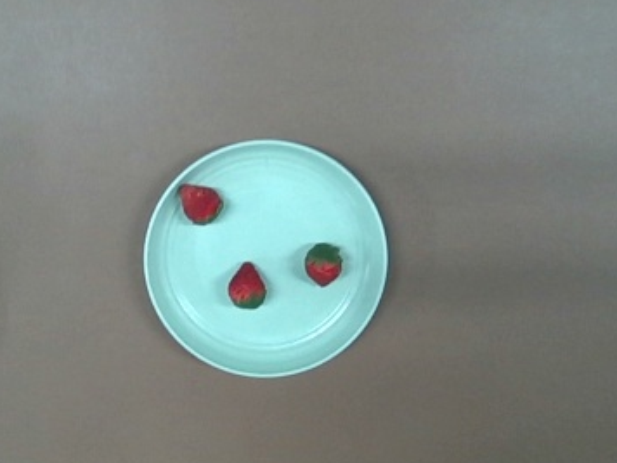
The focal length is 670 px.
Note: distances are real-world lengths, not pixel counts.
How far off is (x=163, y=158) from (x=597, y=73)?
359 millimetres

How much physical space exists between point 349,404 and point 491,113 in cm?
27.9

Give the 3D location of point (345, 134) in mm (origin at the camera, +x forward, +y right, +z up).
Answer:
(561, 29, 79)

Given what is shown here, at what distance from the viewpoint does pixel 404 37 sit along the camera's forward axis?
550mm

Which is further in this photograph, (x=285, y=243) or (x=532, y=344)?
(x=532, y=344)

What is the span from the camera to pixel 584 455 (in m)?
0.635

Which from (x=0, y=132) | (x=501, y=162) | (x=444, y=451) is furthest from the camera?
(x=444, y=451)

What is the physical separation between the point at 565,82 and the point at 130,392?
453 millimetres

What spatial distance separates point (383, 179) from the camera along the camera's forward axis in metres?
0.571

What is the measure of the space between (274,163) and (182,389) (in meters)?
0.218

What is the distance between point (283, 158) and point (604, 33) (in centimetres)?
27.4

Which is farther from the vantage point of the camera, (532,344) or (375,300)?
(532,344)

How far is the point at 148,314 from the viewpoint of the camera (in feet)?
1.889

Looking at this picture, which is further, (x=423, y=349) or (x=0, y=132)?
(x=423, y=349)

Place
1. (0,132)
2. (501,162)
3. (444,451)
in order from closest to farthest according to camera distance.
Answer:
(0,132)
(501,162)
(444,451)

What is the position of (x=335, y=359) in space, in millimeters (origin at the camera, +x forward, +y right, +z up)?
(598, 23, -114)

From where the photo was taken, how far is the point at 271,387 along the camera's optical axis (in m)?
0.599

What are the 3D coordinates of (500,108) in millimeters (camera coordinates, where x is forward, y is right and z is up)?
(568, 155, 100)

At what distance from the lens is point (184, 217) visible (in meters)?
0.555

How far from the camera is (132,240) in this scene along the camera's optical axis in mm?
562

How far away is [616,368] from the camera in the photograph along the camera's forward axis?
2.037ft

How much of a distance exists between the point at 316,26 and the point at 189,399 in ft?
1.107

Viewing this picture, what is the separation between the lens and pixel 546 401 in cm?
62.1
